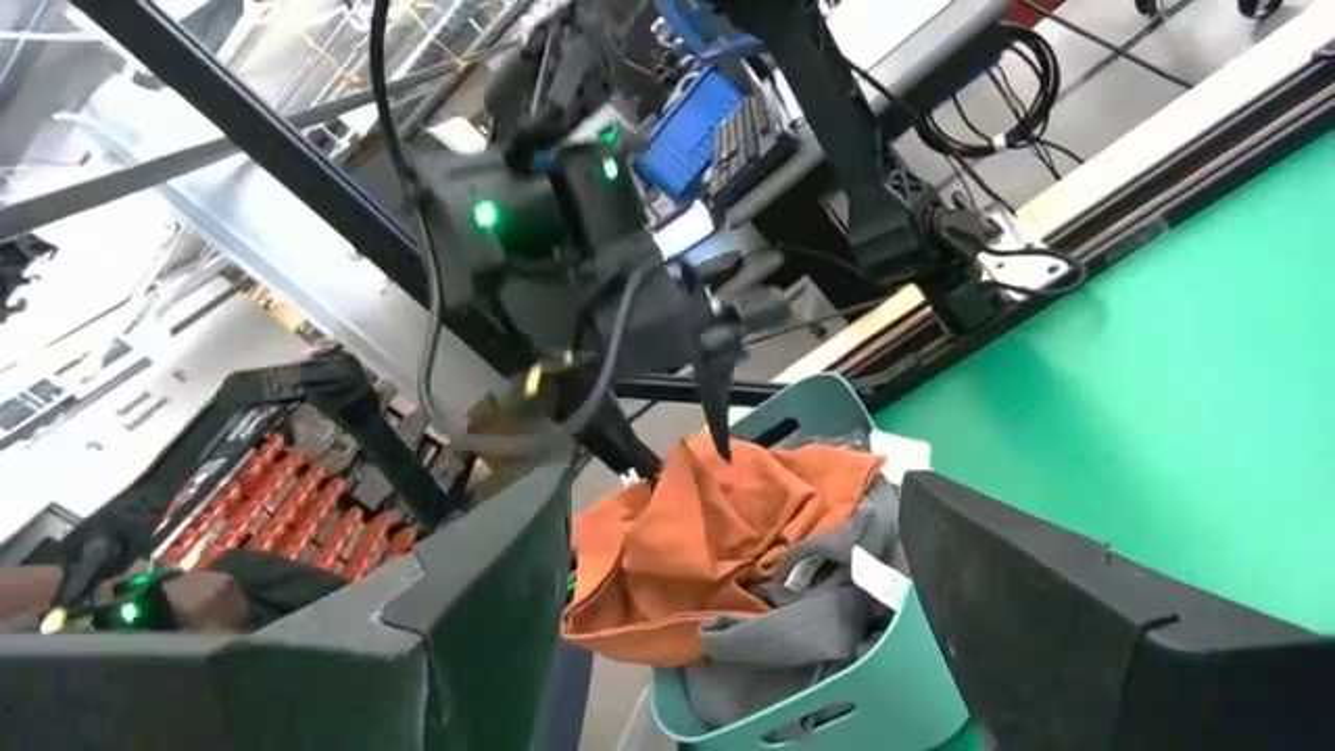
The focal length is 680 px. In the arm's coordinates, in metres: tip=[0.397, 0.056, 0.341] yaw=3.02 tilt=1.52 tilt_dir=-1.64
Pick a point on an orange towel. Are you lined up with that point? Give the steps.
Orange towel: pixel (683, 541)
Spot straight below the gripper: below the image
Offset right in the image: about -0.147 m
Offset up in the image: about 0.260 m
Image right, in the arm's axes = (cos(yaw), sin(yaw)) = (cos(3.02), sin(3.02)) = (-0.993, 0.121)
Image up, in the arm's axes = (-sin(yaw), cos(yaw)) = (-0.121, -0.993)
Move = offset right * image right + offset up * image up = -0.147 * (-0.993, 0.121) + 0.260 * (-0.121, -0.993) = (0.115, -0.276) m
Goal = tip + move = (0.397, 0.056) + (0.115, -0.276) = (0.512, -0.220) m
Length of the move = sqrt(0.115^2 + (-0.276)^2) = 0.299 m
Lined up (within 0.02 m)? 0.299 >= 0.02, so no
